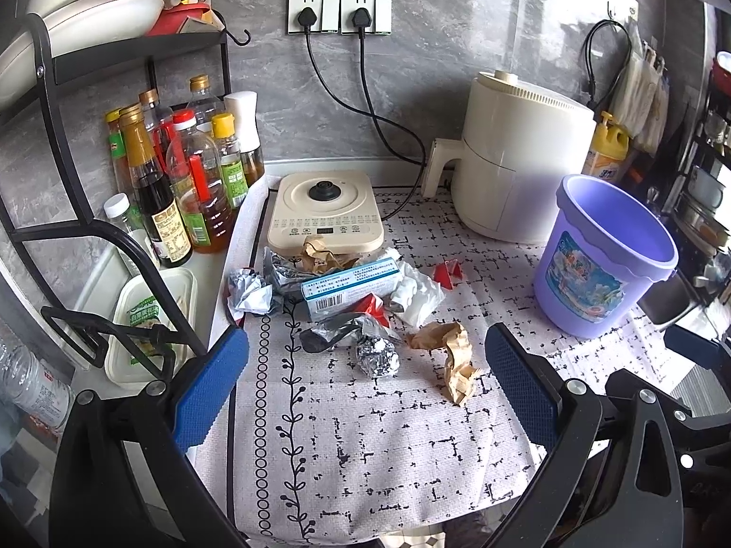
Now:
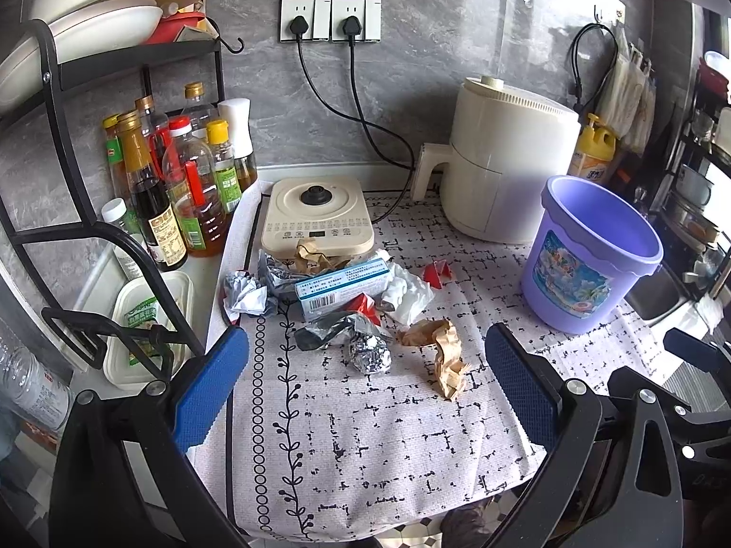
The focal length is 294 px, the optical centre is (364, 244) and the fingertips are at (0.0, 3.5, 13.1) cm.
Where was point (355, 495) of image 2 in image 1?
[358, 502]
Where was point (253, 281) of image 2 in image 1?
[258, 279]
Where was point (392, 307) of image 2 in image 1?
[401, 308]
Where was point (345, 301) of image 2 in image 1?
[353, 301]
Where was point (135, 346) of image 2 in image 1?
[133, 347]
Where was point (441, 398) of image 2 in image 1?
[449, 404]
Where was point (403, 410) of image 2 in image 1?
[410, 415]
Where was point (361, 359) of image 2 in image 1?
[368, 362]
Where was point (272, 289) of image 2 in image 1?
[278, 288]
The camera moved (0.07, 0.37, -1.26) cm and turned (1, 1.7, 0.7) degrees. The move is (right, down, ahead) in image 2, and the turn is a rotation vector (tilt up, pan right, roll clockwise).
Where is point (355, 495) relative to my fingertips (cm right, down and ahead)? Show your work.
Same point in image 1: (358, 502)
Lens distortion: too large to triangulate
Depth ≈ 19.2 cm
Right of the camera ≈ -0.9 cm
Down from the camera ≈ 22.5 cm
From the fingertips = (right, down, depth) - fingertips = (-0.9, 22.5, 19.2) - (0.0, 3.5, 13.1) = (-0.9, 19.0, 6.1) cm
Between the fingers? no
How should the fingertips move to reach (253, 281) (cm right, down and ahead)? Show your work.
Same point in image 1: (258, 279)
Lens distortion: small
With the camera's turn undone = (258, 279) rotated by (-1, -1.7, -0.7) degrees = (248, 286)
Parallax in x = 248 - 253 = -5 px, too small to triangulate
Depth ≈ 33.7 cm
Right of the camera ≈ -13.5 cm
Down from the camera ≈ 4.4 cm
From the fingertips = (right, down, depth) - fingertips = (-13.5, 4.4, 33.7) - (0.0, 3.5, 13.1) = (-13.5, 0.9, 20.6) cm
Between the fingers? no
